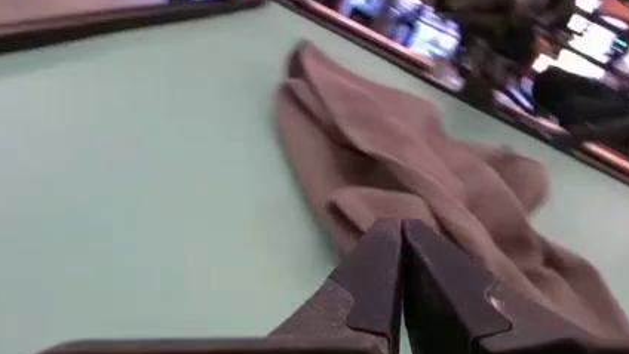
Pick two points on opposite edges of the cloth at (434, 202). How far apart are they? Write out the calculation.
Actual size ≈ 31.6 cm
Opposite edges: (278, 125), (605, 286)
Size in pixels = √((605 - 278)² + (286 - 125)²) = 364 px
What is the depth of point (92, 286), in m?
0.250
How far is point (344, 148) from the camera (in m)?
0.401
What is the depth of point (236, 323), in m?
0.265
